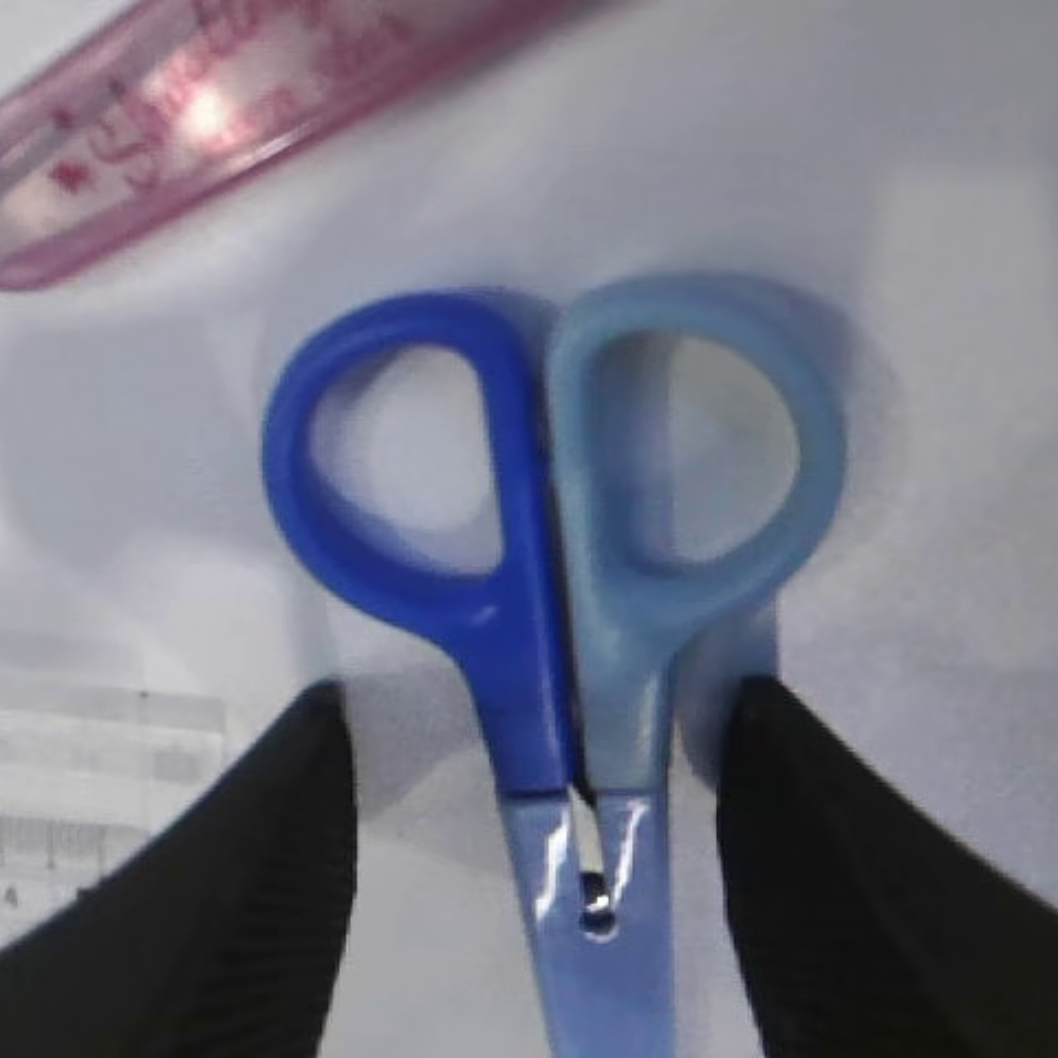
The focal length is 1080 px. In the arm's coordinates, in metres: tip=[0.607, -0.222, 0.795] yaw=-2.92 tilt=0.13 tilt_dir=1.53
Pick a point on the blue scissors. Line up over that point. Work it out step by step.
Blue scissors: pixel (554, 739)
Going straight down, the gripper lands at: (532, 714)
Error right in the picture ≈ 0.002 m
Error up in the picture ≈ 0.004 m
Picture right, in the arm's axes = (cos(yaw), sin(yaw)) = (cos(-2.92), sin(-2.92)) = (-0.976, -0.220)
Picture up, in the arm's axes = (-sin(yaw), cos(yaw)) = (0.220, -0.976)
Move = error right * picture right + error up * picture up = 0.002 * (-0.976, -0.220) + 0.004 * (0.220, -0.976) = (-0.001, -0.004) m
Target = tip + move = (0.607, -0.222) + (-0.001, -0.004) = (0.606, -0.226) m
Distance to move = sqrt((-0.001)^2 + (-0.004)^2) = 0.004 m
Lined up already (within 0.02 m)? 0.004 < 0.02, so yes
